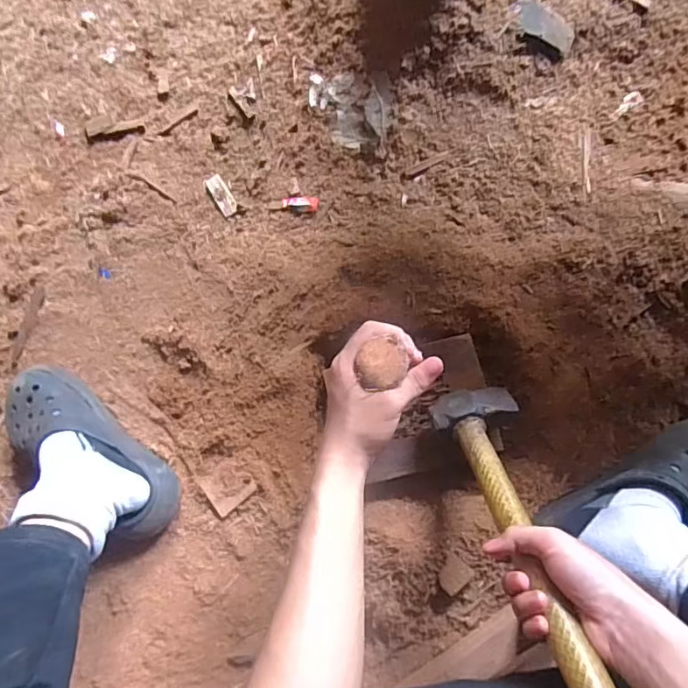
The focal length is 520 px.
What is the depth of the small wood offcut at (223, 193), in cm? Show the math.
Edge pixels: (210, 176), (233, 216)
Real span ≈ 6.2 cm
Span in pixels = √((233 − 210)² + (216 − 176)²) = 46 px
Distance from the camera = focal length × real span / span in pixels = 520 × 6.2 / 46 = 70.1 cm
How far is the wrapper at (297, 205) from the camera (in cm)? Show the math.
Edge pixels: (281, 204), (319, 204)
Real span ≈ 4.9 cm
Span in pixels = 319 − 281 = 38 px
Distance from the camera = focal length × real span / span in pixels = 520 × 4.9 / 38 = 67.1 cm
